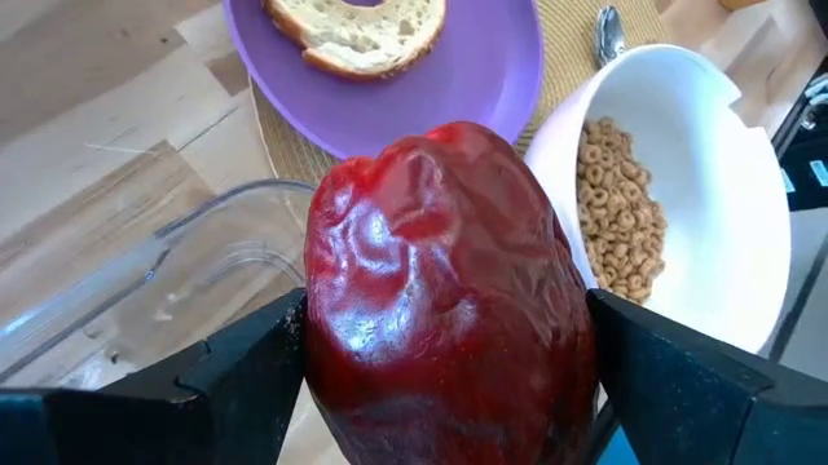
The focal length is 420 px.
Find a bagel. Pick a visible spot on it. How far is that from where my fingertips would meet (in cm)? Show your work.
Where the fingertips would meet: pixel (455, 309), depth ~ 11.0 cm
Bagel: pixel (364, 43), depth ~ 22.2 cm
Ahead = object depth - fingertip depth = 22.2 - 11.0 = 11.2 cm
Right of the fingertips ~ -3.8 cm
Down from the fingertips ~ -12.2 cm
Total distance = sqrt(ahead**2 + right**2 + down**2) = sqrt(11.2**2 + (-3.8)**2 + (-12.2)**2) = 17.0 cm
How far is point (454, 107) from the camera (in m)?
0.266
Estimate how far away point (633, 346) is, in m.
0.084
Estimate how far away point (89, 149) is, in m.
0.192
